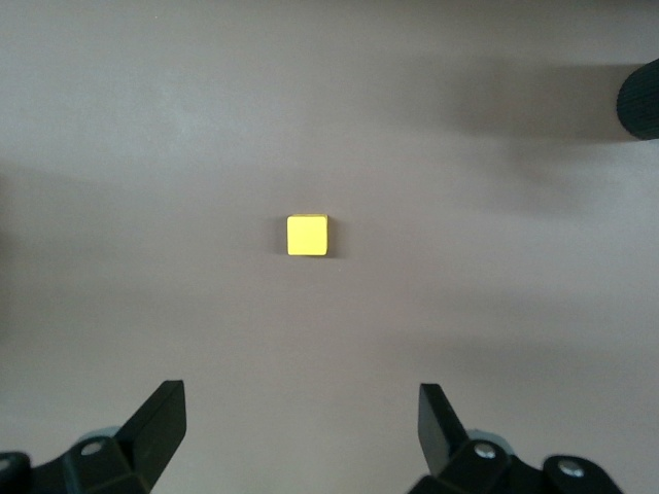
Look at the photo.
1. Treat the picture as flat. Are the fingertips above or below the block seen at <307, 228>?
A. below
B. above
A
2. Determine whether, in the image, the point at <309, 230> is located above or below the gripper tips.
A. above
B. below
A
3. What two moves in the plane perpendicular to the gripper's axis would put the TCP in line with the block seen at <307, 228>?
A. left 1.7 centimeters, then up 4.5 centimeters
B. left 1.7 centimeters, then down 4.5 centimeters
A
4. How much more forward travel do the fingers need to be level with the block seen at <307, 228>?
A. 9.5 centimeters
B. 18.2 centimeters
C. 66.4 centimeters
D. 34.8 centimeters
D
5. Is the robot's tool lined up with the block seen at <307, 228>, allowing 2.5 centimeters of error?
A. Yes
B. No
B
